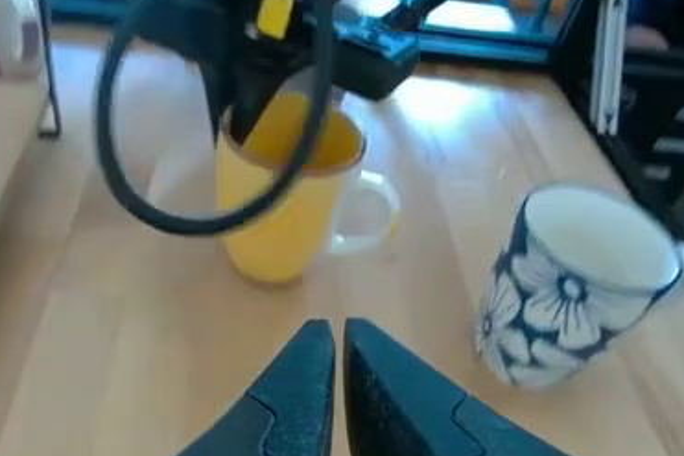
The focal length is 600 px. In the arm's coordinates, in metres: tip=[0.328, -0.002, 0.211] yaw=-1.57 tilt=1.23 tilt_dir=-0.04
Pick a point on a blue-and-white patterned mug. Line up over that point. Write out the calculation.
Blue-and-white patterned mug: at (594, 266)
Where the gripper would land: below the picture
Offset right in the picture ≈ 0.173 m
Offset up in the picture ≈ 0.163 m
Picture right, in the arm's axes = (cos(yaw), sin(yaw)) = (cos(-1.57), sin(-1.57)) = (0.001, -1.000)
Picture up, in the arm's axes = (-sin(yaw), cos(yaw)) = (1.000, 0.001)
Move = offset right × picture right + offset up × picture up = 0.173 × (0.001, -1.000) + 0.163 × (1.000, 0.001) = (0.163, -0.173) m
Target = tip + move = (0.328, -0.002) + (0.163, -0.173) = (0.491, -0.175) m
Distance to move = √(0.163² + (-0.173)²) = 0.238 m
Lined up already (within 0.02 m)? 0.238 ≥ 0.02, so no
